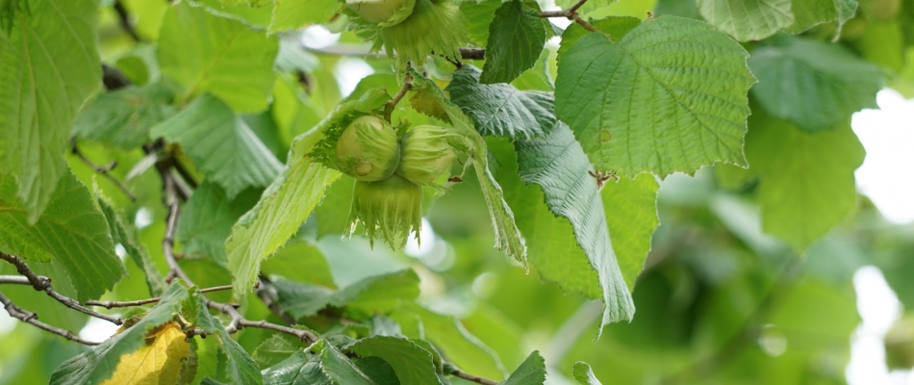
Estimate the fuzzy leaf surface at (655,97)'s real width, not how big it looks in the image.
~2.6 inches.
What distance separates the fuzzy leaf surface at (655,97) from the camera?
~15.2 inches.
What depth would a depth sensor at the camera report for the green leaf at (287,200)?
~14.9 inches.
Give the true size of the green leaf at (287,200) along its longest axis.
~3.4 inches.
